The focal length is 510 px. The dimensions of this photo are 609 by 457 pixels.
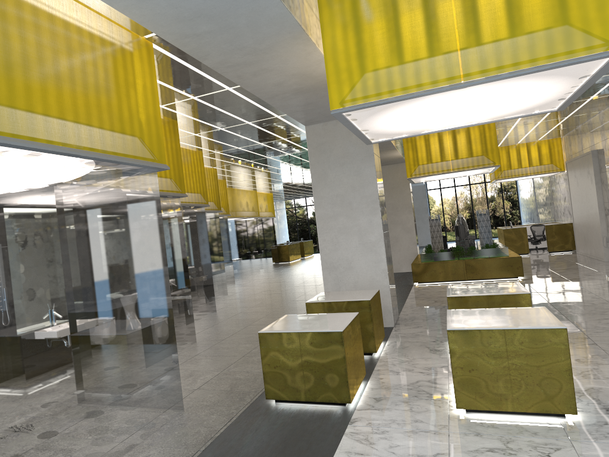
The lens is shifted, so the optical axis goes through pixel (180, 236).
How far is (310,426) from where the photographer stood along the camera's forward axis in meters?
6.88

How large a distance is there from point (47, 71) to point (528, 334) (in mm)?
6616

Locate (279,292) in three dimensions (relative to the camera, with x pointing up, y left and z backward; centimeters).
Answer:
(-248, -432, -2241)

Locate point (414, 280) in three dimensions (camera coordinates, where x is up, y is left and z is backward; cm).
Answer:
(-174, -915, -1988)

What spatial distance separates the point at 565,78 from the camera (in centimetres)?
622

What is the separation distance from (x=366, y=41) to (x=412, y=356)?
6.18 m

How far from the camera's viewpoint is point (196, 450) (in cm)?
650

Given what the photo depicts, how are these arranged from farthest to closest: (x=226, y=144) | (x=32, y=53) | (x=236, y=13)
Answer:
(x=226, y=144), (x=236, y=13), (x=32, y=53)

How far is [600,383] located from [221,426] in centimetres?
548

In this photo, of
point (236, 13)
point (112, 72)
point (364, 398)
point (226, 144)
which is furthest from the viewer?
point (226, 144)

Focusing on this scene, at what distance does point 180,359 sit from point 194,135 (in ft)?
23.5

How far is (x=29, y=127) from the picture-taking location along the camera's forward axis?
5.53 m

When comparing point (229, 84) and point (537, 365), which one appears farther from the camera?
point (229, 84)

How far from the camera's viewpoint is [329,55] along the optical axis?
21.8 feet

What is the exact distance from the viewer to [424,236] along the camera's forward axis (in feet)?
147

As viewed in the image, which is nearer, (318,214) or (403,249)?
(318,214)

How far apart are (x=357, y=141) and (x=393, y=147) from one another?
7478 mm

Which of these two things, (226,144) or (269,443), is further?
(226,144)

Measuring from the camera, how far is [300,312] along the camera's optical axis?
16.5m

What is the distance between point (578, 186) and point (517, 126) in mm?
5557

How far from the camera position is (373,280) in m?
12.8

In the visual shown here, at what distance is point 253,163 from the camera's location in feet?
76.0

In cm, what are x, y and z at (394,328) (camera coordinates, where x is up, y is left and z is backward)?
(-226, -523, -1248)
